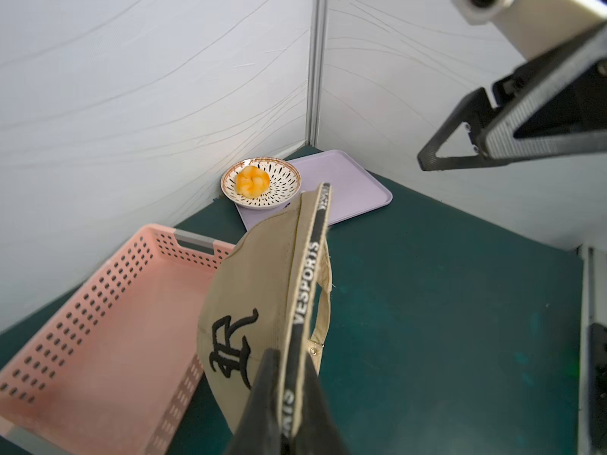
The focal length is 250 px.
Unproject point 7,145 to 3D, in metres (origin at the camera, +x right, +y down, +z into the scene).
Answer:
(-0.405, -0.105, 0.318)

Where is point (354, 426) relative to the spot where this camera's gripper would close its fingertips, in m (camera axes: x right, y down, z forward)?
(0.071, 0.197, 0.249)

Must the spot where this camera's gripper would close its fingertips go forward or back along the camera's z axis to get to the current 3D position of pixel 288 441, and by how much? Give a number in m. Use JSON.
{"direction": "back", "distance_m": 0.036}

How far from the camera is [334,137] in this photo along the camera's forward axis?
0.83m

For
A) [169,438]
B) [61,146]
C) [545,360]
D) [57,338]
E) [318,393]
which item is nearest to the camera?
[318,393]

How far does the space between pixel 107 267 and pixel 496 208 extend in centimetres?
82.7

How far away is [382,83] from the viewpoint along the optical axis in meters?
0.66

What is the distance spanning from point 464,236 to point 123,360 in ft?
2.27

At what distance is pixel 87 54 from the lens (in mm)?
346

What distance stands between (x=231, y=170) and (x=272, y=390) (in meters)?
0.64

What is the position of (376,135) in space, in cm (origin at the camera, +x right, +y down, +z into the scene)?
(20.8, -24.8, 74.3)

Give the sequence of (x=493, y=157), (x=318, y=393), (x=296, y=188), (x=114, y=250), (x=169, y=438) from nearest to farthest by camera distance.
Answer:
(x=318, y=393)
(x=493, y=157)
(x=169, y=438)
(x=114, y=250)
(x=296, y=188)

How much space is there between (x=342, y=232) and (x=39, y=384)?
544 millimetres

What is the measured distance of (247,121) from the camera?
0.65 metres

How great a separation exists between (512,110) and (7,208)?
585mm

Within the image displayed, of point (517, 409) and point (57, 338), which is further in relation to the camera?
point (517, 409)

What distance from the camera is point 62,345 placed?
34.3 cm

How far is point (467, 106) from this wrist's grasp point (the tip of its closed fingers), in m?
0.21

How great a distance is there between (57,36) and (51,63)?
3.4cm

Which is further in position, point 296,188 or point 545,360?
point 296,188

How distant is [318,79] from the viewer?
0.76m

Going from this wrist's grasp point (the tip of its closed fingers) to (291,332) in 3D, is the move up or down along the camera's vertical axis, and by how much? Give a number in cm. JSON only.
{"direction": "up", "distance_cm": 2.0}

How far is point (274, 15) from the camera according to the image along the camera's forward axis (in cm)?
57.5

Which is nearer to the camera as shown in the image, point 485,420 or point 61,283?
point 485,420

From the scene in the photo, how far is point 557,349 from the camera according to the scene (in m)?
0.43

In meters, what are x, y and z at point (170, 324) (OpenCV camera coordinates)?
(-0.221, 0.150, 0.411)

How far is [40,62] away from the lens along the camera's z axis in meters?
0.31
